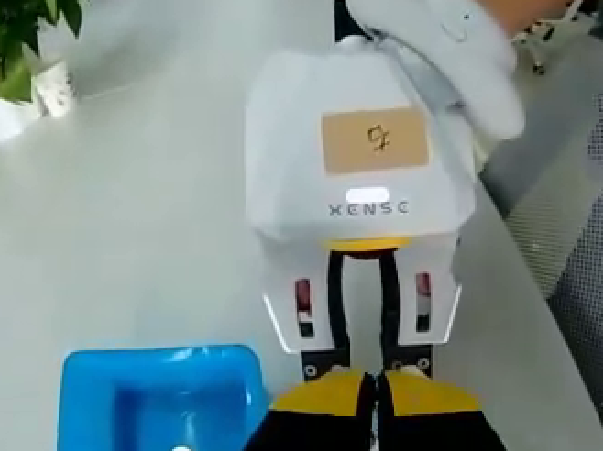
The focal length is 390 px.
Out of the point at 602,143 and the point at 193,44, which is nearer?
the point at 602,143

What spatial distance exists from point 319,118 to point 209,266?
220mm

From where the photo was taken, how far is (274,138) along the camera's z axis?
0.320 feet

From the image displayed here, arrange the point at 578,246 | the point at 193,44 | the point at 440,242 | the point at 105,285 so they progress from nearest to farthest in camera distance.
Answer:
the point at 440,242, the point at 578,246, the point at 105,285, the point at 193,44

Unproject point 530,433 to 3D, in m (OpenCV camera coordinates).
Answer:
(0.130, 0.130, 0.179)

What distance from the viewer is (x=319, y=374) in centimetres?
17.1

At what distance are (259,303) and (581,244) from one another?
249 millimetres

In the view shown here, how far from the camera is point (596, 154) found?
0.757 feet

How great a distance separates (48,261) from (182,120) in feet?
0.729

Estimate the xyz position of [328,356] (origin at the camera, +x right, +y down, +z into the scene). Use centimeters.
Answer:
(1.1, 5.9, 16.8)

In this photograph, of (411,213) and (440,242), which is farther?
(440,242)

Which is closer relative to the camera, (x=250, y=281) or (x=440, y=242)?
(x=440, y=242)

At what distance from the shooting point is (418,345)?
162 mm

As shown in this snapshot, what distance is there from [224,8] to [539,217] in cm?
73.9

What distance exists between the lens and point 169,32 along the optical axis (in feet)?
2.179

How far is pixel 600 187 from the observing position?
22.9cm

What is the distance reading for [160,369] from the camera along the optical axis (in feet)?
0.650

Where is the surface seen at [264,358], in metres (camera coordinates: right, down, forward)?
(-0.026, 0.085, 0.239)

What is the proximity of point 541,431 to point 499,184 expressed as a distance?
8.75 inches

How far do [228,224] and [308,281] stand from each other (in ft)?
0.547

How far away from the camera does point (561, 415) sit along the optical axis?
7.10 inches

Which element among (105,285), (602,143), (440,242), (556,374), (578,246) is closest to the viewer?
(440,242)

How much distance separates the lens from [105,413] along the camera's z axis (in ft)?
0.671
